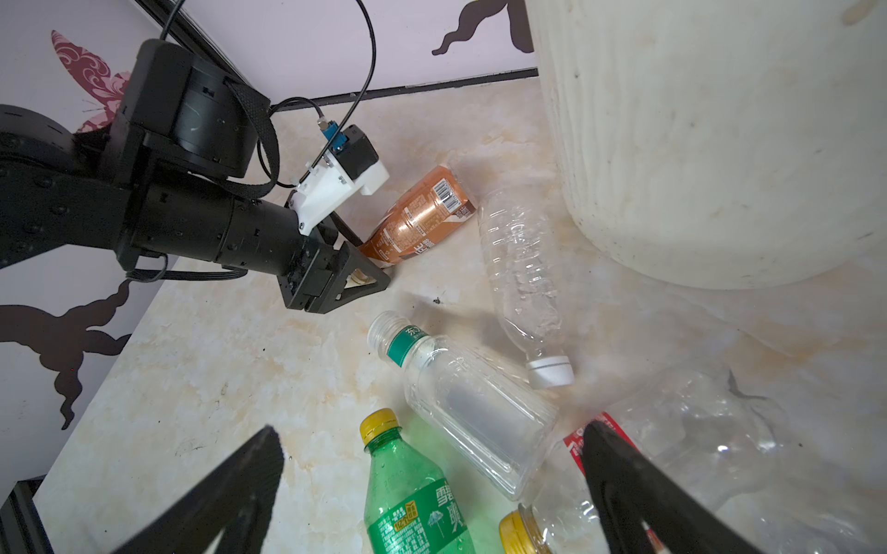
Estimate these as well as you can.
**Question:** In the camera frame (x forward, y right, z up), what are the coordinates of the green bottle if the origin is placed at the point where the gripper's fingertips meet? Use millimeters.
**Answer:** [98, -9, -99]

